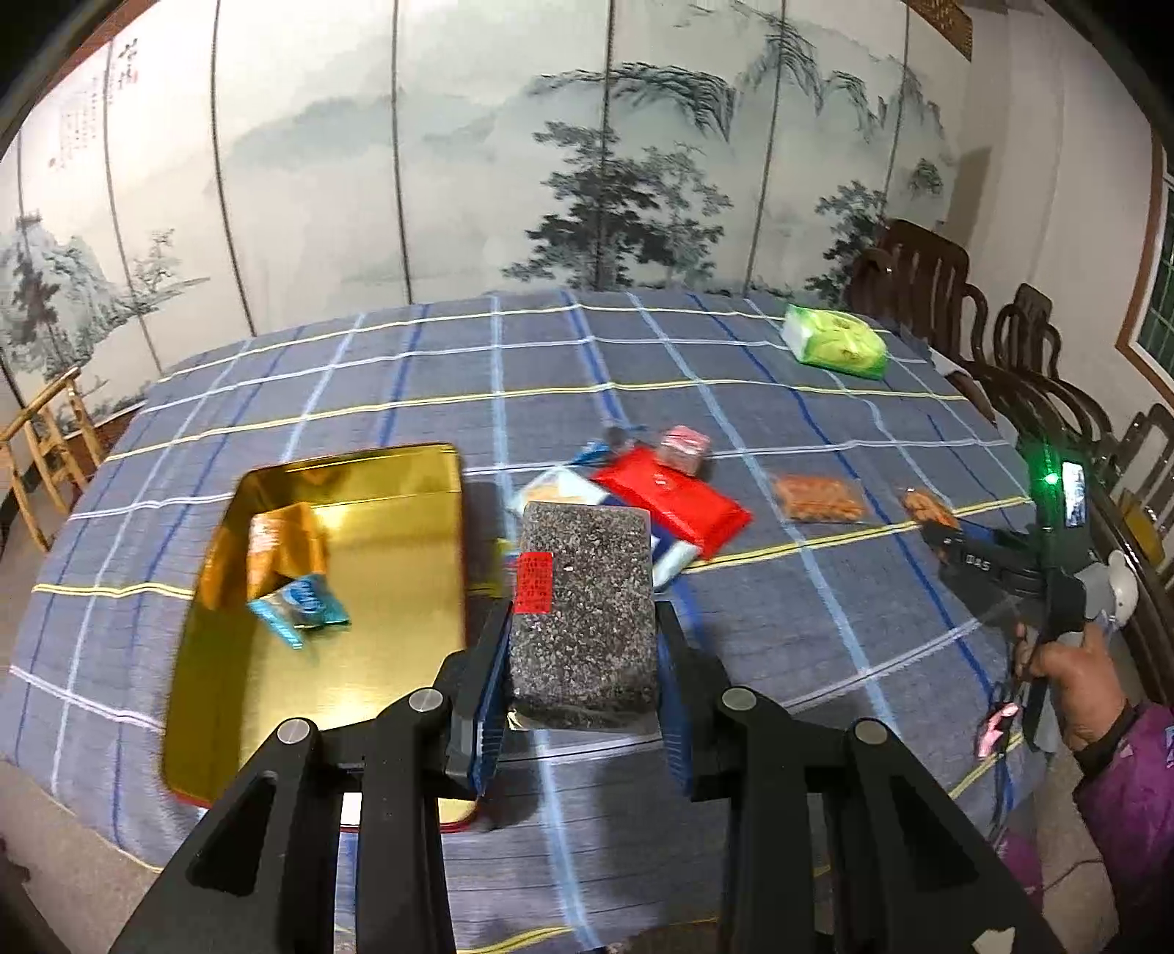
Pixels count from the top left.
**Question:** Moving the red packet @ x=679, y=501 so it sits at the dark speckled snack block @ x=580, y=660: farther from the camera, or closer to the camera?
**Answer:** closer

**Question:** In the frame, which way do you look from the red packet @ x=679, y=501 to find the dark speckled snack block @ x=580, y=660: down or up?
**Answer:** down

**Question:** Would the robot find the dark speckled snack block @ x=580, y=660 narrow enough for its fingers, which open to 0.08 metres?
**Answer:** yes

